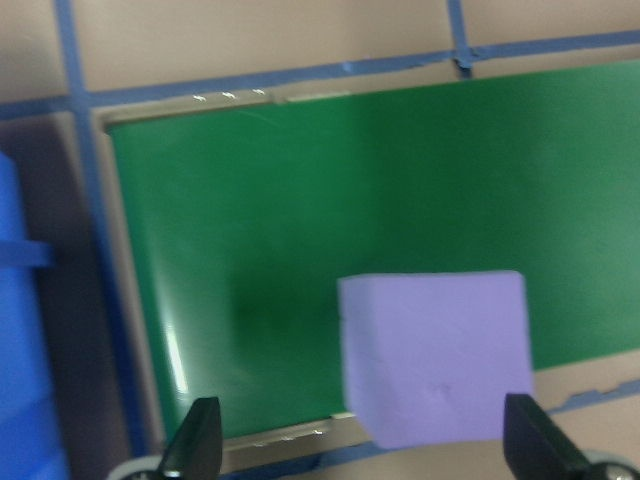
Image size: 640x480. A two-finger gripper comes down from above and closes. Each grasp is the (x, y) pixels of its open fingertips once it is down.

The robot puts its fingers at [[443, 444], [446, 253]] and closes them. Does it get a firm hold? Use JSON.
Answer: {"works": true}

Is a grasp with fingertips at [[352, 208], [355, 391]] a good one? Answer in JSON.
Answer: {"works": false, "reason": "finger_hits_object"}

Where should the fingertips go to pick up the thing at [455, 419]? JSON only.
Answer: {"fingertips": [[418, 253], [429, 445]]}

